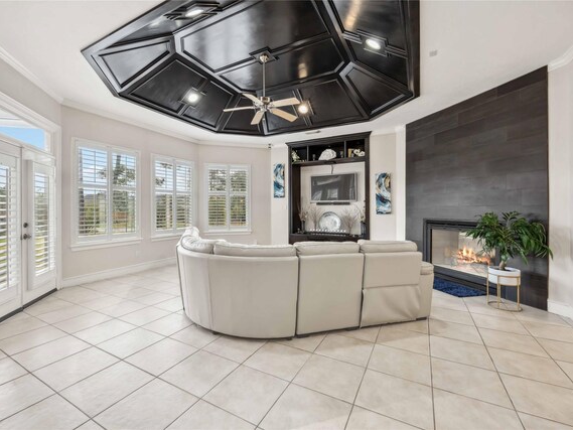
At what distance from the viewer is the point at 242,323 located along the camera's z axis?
260 cm

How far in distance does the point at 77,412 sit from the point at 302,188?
6.07 metres

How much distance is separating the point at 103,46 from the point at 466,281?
5.95m

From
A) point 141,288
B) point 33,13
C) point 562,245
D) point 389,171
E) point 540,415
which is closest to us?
point 540,415

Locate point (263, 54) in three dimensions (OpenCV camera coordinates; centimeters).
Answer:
(-30, -203, 341)

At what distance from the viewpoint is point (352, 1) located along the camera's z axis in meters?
2.55

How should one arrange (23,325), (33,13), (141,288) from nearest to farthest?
(33,13), (23,325), (141,288)

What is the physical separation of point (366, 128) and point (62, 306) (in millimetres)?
6035

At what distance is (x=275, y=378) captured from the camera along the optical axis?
205 centimetres

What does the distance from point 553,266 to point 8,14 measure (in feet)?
21.0

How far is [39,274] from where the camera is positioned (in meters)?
3.56

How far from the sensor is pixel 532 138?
3.65 meters

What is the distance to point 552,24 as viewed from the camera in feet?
9.06

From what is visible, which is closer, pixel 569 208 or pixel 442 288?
pixel 569 208

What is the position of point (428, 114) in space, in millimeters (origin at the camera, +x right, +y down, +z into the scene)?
(2549, -1820, 5030)

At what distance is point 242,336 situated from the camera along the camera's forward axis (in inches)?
104

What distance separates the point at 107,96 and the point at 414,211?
18.8ft

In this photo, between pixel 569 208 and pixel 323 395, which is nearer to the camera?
pixel 323 395

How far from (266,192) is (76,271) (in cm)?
441

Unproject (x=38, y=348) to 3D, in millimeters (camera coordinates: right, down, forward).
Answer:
(-2290, 1236, 2376)

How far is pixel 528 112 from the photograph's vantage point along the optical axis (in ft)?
12.1

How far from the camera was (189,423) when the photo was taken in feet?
5.21

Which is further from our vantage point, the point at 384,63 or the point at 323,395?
the point at 384,63
